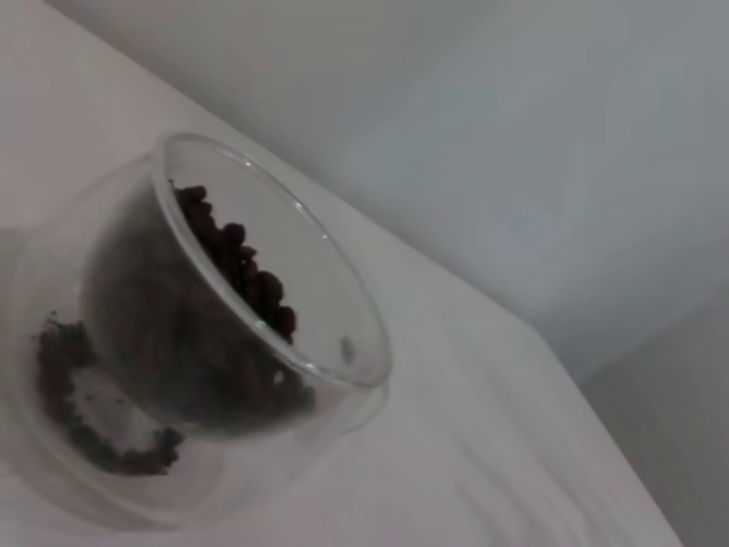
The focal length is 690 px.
the depth at the spot at pixel 255,288? Report lengths in inches.
Answer:
8.1 inches.
Is it the beans near 245,275 or the spot at pixel 114,268 that's closer to the camera?
Answer:
The spot at pixel 114,268.
Give the depth of the spot at pixel 548,129 relative to the camera. Report lengths in inches.
Answer:
24.5 inches.
